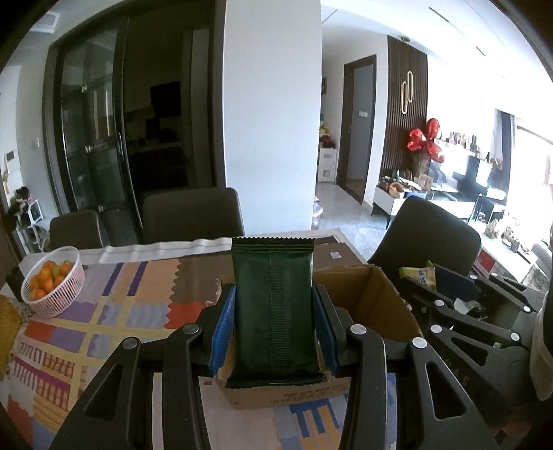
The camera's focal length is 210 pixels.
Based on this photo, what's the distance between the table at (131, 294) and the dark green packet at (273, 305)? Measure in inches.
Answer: 18.4 in
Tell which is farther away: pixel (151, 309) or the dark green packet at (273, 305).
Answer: pixel (151, 309)
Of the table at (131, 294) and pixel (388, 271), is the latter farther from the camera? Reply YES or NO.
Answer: YES
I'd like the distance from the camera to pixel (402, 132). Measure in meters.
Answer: 1.950 m
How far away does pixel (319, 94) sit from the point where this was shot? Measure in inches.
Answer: 42.8 in
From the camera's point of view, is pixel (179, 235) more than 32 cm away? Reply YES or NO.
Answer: YES
